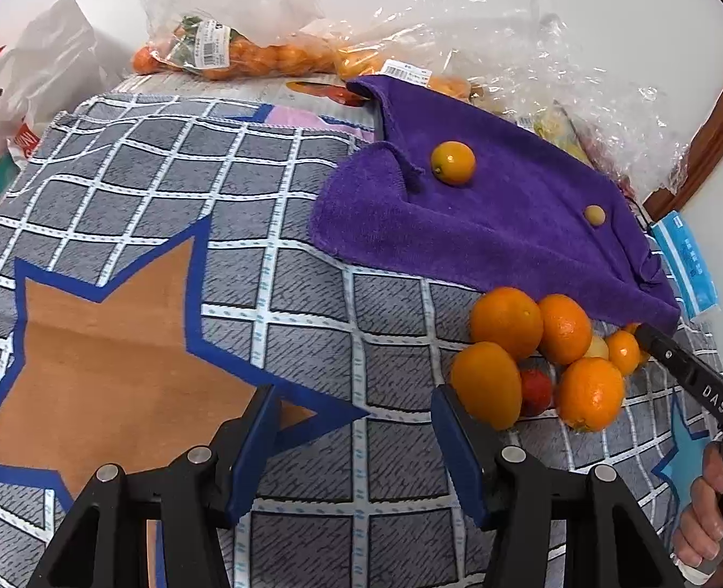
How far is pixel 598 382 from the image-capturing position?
13.4cm

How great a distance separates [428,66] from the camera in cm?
31.3

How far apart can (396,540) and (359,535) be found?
15 mm

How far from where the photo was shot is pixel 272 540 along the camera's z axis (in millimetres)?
89

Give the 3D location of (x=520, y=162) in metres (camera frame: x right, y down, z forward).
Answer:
(0.172, -0.144, 0.309)

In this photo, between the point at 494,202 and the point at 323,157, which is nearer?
the point at 323,157

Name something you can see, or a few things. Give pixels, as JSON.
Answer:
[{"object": "clear plastic bags", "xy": [496, 41]}]

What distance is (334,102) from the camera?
282 millimetres

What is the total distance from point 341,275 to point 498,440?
0.364 ft

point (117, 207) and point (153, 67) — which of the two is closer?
point (117, 207)

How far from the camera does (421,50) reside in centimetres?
30.3

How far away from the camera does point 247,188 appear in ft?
0.60

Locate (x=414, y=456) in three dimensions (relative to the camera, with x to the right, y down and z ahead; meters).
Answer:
(0.022, 0.065, 0.121)

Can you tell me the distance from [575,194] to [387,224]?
302mm

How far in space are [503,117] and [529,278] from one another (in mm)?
252

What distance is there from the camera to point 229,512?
59 millimetres

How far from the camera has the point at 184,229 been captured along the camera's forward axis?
155 millimetres

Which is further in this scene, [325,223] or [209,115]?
[209,115]
